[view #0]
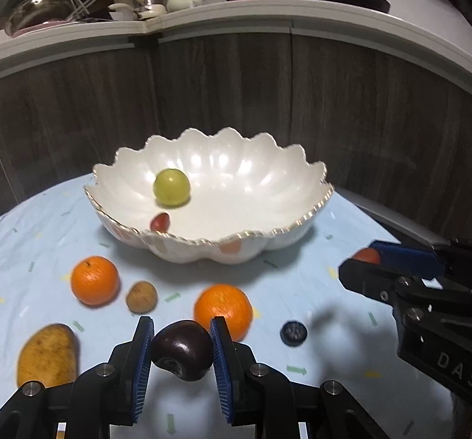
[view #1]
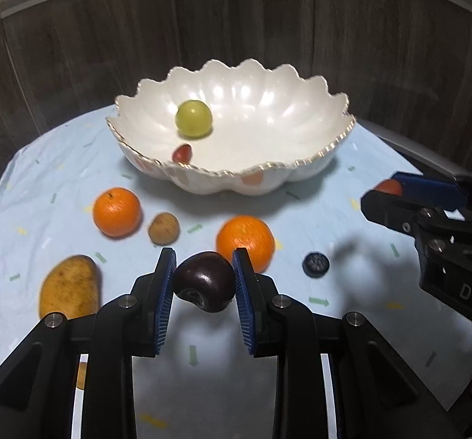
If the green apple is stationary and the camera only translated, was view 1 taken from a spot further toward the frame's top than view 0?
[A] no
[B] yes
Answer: [A] no
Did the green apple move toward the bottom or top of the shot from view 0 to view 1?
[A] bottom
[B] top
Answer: [B] top
